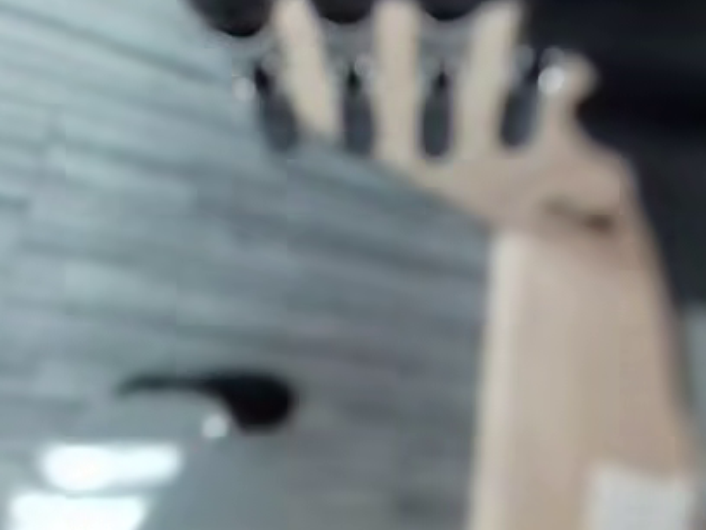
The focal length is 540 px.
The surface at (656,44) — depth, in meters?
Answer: 0.08 meters.
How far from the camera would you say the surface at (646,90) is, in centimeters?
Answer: 9 centimeters.
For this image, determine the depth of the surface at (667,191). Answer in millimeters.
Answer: 107 millimeters.
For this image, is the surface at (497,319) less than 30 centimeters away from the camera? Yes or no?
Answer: No.
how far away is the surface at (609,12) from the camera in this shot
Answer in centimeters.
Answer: 9 centimeters.
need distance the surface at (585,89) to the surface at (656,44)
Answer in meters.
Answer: 0.03 meters.
